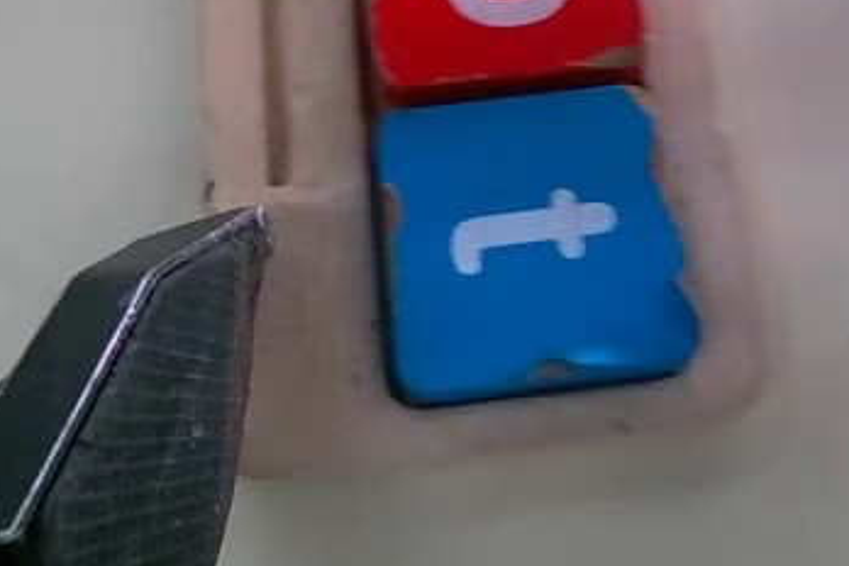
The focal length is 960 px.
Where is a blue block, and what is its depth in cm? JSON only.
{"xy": [535, 267], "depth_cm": 9.6}
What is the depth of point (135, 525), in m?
0.065
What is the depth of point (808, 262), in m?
0.106
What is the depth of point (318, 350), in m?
0.100
